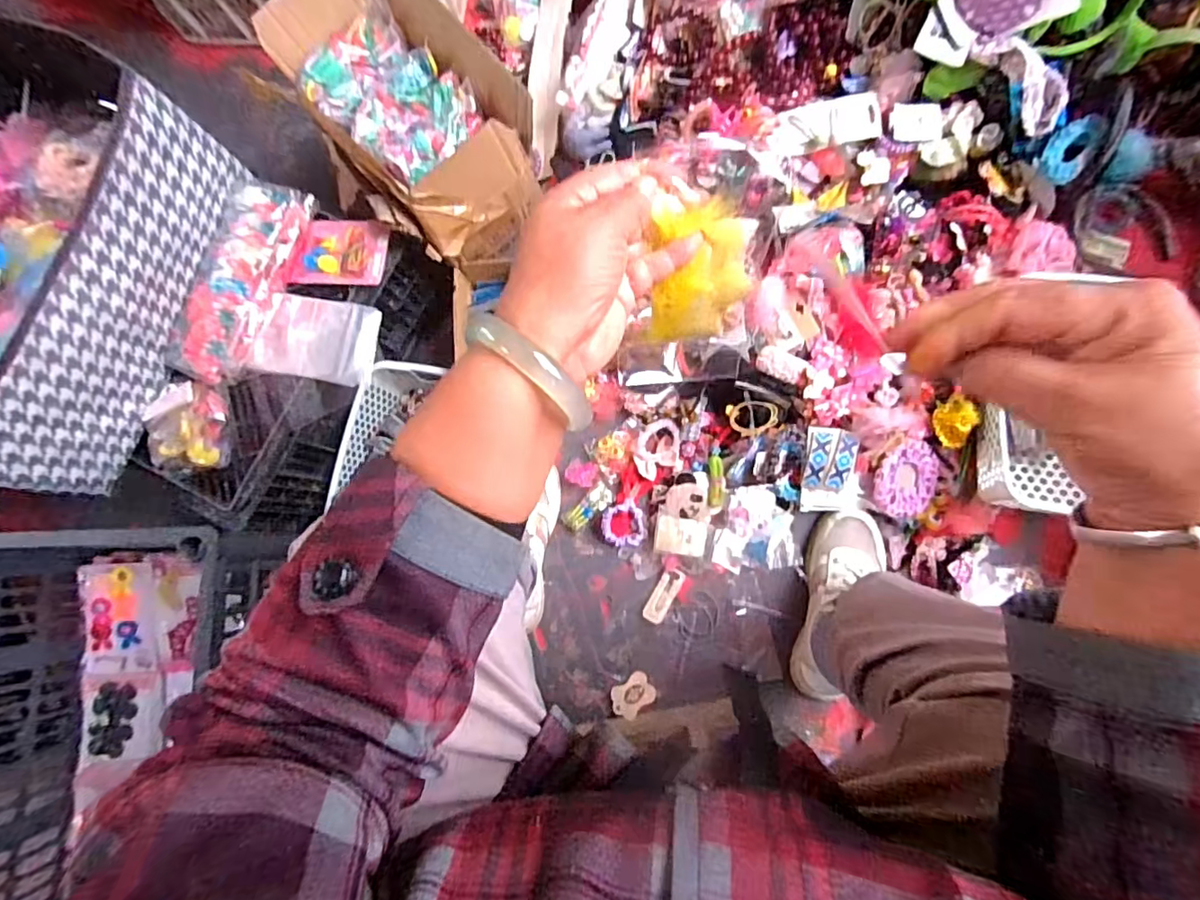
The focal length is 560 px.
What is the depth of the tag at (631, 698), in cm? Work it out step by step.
Edges: (611, 712), (651, 683)
Actual size ≈ 6.4 cm
Size in pixels = √((651 - 611)² + (712 - 683)²) = 49 px
Depth = focal length × actual size / size in pixels = 560 × 6.4 / 49 = 73.1 cm
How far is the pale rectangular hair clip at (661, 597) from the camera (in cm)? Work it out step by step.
Edges: (678, 569), (649, 623)
Actual size ≈ 8.1 cm
Size in pixels = √((678 - 649)² + (623 - 569)²) = 61 px
Depth = focal length × actual size / size in pixels = 560 × 8.1 / 61 = 74.4 cm
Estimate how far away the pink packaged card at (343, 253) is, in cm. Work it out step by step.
Edges: (292, 252), (387, 254)
Actual size ≈ 11.0 cm
Size in pixels = √((387 - 292)² + (254 - 252)²) = 95 px
Depth = focal length × actual size / size in pixels = 560 × 11.0 / 95 = 64.8 cm
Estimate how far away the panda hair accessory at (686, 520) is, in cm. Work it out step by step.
Edges: (688, 474), (679, 557)
Actual size ≈ 11.0 cm
Size in pixels = √((688 - 679)² + (557 - 474)²) = 83 px
Depth = focal length × actual size / size in pixels = 560 × 11.0 / 83 = 74.2 cm
